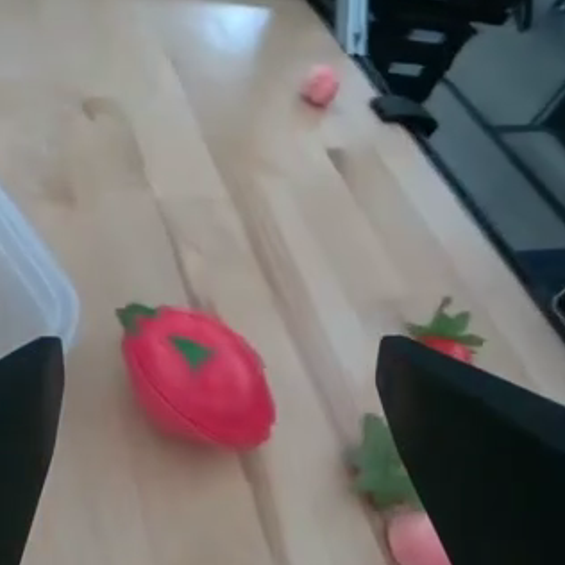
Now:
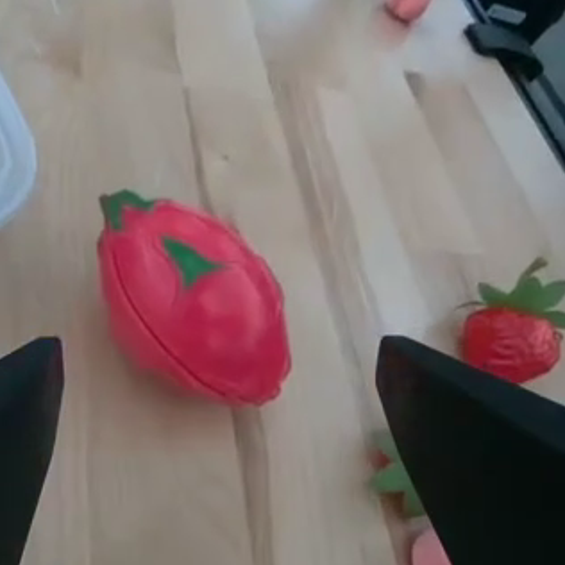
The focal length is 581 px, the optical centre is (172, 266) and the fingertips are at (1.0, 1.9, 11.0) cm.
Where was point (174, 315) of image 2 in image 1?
[186, 392]
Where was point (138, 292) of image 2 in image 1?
[158, 379]
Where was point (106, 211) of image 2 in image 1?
[123, 321]
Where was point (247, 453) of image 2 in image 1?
[254, 482]
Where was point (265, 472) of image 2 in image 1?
[270, 493]
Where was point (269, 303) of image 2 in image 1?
[252, 369]
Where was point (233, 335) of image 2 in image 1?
[230, 399]
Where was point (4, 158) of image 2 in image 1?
[52, 297]
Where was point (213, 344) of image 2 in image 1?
[217, 408]
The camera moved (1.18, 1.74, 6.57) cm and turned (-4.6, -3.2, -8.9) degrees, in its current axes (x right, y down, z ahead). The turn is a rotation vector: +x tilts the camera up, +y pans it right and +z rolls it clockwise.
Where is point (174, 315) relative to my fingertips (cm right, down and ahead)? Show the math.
Match in image 1: (186, 392)
Lens distortion: small
With the camera's turn undone = (186, 392) rotated by (4.6, 3.2, 8.9) degrees = (202, 347)
Disparity in y = 347 − 315 = 32 px
Pixels from centre = 347 − 266 = 81 px
Depth = (focal length × move down − pixels from centre × move ahead) ÷ disparity = (581 × 1.74 − 81 × 6.57) ÷ 32 = (1010.94 − 532.17) ÷ 32 = 478.77 ÷ 32 = 15.0 cm
Right of the camera = (x − centre x) × depth ÷ focal length = (174 − 172) × 15.0 ÷ 581 = 0.1 cm
Down from the camera = (y − centre y) × depth ÷ focal length = (315 − 266) × 15.0 ÷ 581 = 1.3 cm
Offset = (right, down, depth) − fingertips = (0.1, 1.3, 15.0) − (1.0, 1.9, 11.0) = (-0.9, -0.6, 4.0) cm
Is that point where the fingertips would close? no
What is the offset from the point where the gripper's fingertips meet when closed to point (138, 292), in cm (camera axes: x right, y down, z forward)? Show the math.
Match in image 1: (158, 379)
Lens distortion: small
With the camera's turn undone = (158, 379) rotated by (4.6, 3.2, 8.9) degrees = (177, 330)
Disparity in x = 177 − 138 = 39 px
Pixels from centre = 177 − 172 = 5 px
Depth = (focal length × move right − pixels from centre × move ahead) ÷ disparity = (581 × 1.18 − 5 × 6.57) ÷ 39 = (685.58 − 32.85) ÷ 39 = 652.73 ÷ 39 = 16.7 cm
Right of the camera = (x − centre x) × depth ÷ focal length = (138 − 172) × 16.7 ÷ 581 = -1.0 cm
Down from the camera = (y − centre y) × depth ÷ focal length = (292 − 266) × 16.7 ÷ 581 = 0.7 cm
Offset = (right, down, depth) − fingertips = (-1.0, 0.7, 16.7) − (1.0, 1.9, 11.0) = (-2.0, -1.2, 5.7) cm
Is that point where the fingertips would close? no
